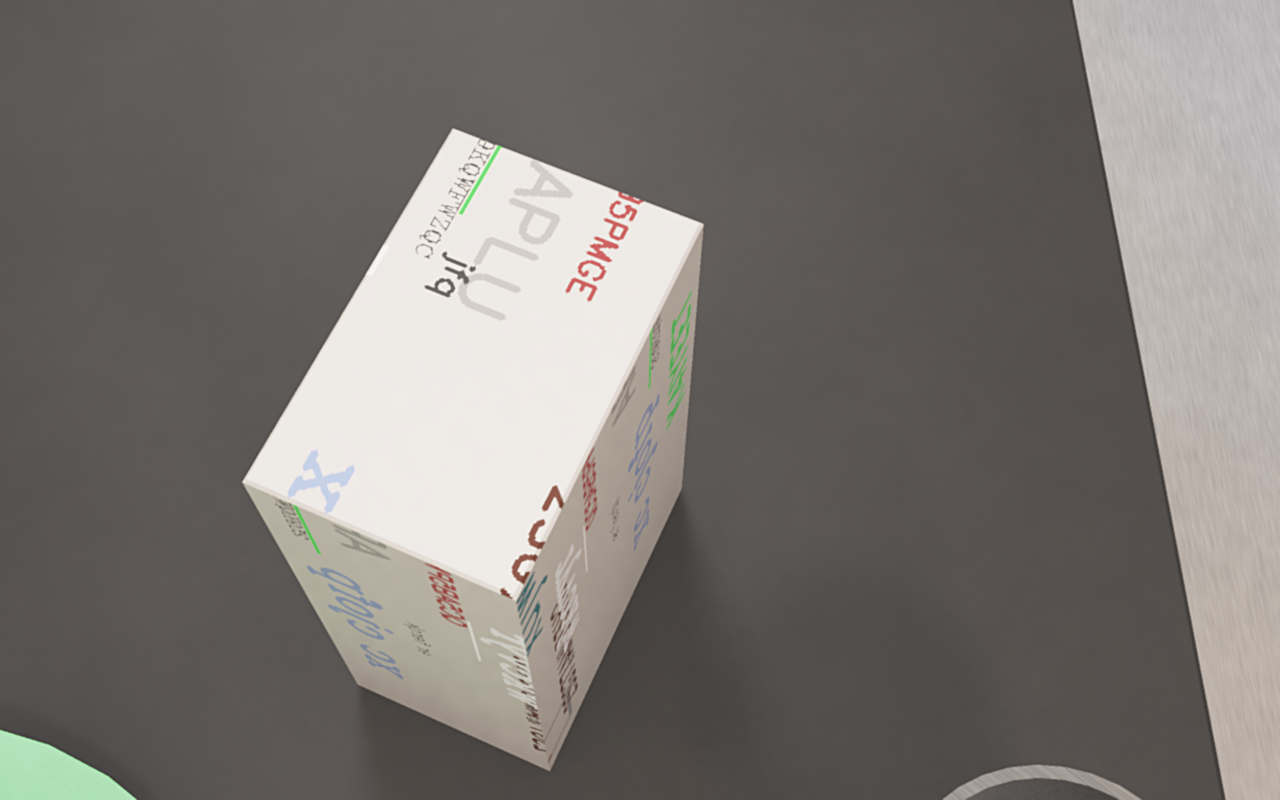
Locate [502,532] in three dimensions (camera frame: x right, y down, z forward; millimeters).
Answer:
(-28, 27, 325)

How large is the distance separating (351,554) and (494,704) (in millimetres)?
88

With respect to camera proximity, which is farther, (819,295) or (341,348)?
(819,295)

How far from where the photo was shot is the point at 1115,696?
0.473 m

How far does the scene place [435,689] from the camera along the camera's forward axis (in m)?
0.430

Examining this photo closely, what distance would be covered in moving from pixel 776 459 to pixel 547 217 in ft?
0.563

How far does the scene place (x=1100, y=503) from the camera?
0.499m

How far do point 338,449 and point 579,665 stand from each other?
130 mm

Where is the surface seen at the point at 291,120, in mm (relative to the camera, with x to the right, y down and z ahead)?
(-122, -98, 558)

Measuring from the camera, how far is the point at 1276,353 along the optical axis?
4.102ft

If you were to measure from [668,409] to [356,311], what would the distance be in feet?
0.321

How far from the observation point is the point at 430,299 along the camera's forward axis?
34.8 cm

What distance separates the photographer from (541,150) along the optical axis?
55.4 centimetres

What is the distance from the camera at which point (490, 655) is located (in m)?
0.369

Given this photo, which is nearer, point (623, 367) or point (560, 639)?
point (623, 367)

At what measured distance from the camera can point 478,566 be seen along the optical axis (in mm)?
322

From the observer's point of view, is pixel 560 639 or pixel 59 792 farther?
pixel 59 792
